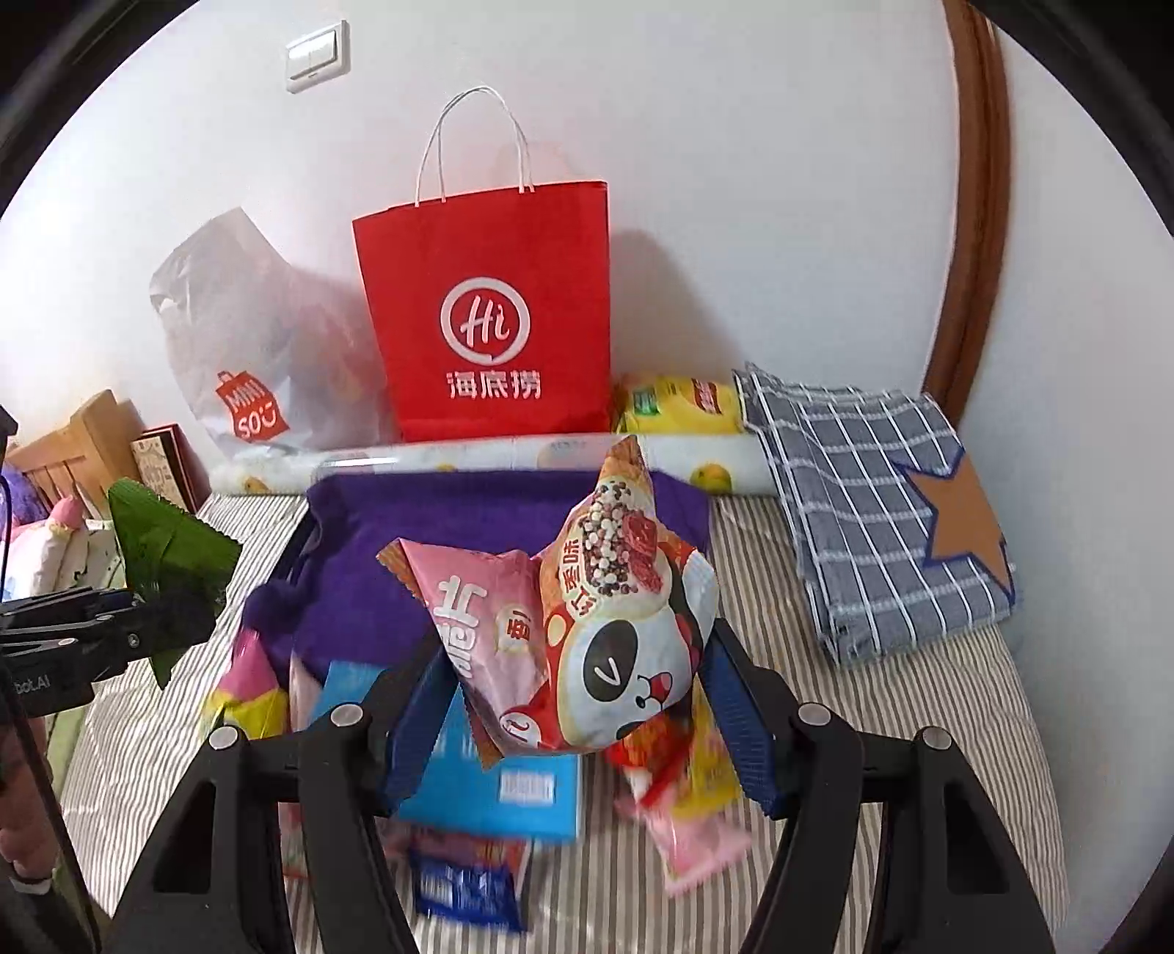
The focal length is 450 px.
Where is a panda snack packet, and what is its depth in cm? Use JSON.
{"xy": [569, 643], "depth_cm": 8.7}
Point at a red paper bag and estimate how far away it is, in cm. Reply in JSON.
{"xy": [486, 289], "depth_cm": 35.0}
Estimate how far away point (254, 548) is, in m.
0.382
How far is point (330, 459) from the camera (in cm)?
41.1
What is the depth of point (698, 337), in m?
0.496
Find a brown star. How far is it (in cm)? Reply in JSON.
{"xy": [963, 528], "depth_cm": 32.4}
